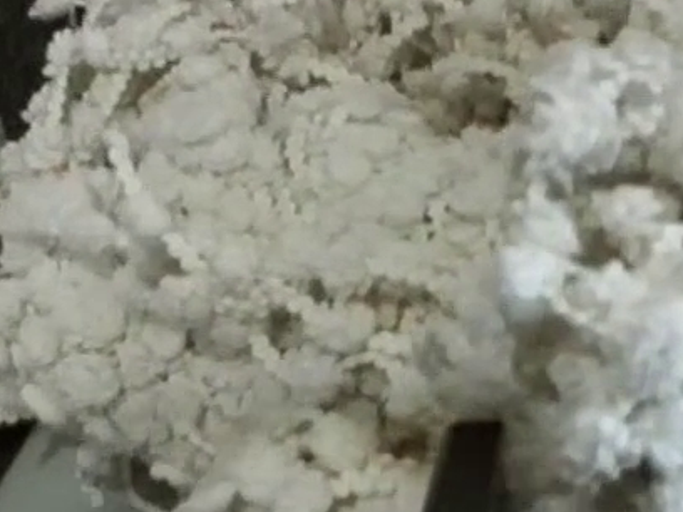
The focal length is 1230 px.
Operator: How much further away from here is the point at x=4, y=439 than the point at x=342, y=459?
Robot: 14.9 centimetres
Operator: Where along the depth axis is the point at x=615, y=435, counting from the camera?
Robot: 13.5 centimetres
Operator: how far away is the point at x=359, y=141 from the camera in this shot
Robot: 21.4 centimetres
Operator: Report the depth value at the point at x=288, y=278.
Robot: 19.6 centimetres
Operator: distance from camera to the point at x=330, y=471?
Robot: 17.9 centimetres
